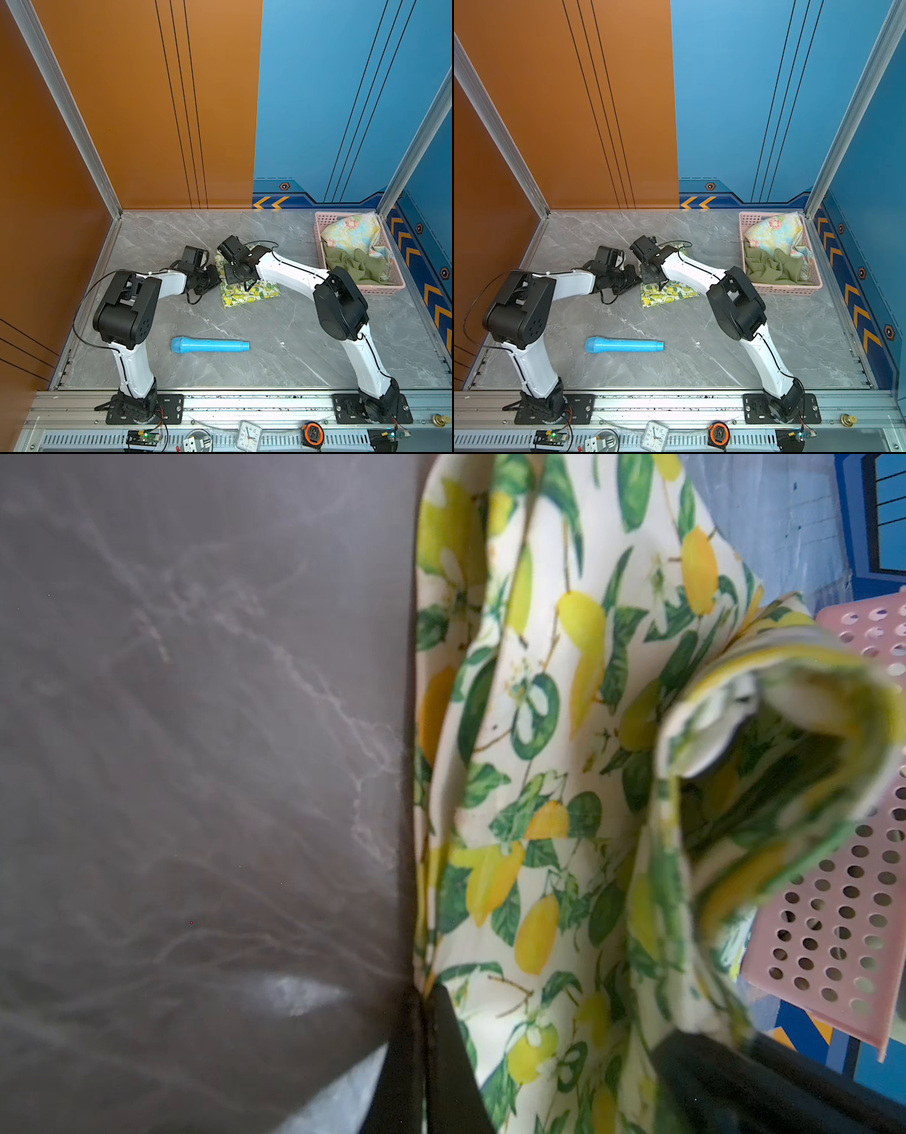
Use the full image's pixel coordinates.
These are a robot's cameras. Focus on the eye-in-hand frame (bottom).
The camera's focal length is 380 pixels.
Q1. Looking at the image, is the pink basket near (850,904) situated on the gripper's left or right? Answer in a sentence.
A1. Horizontally, the pink basket near (850,904) is offset from the gripper to the right.

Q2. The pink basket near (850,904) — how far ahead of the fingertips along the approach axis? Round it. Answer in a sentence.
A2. The along-axis distance from the fingertips to the pink basket near (850,904) works out to 0.15 m.

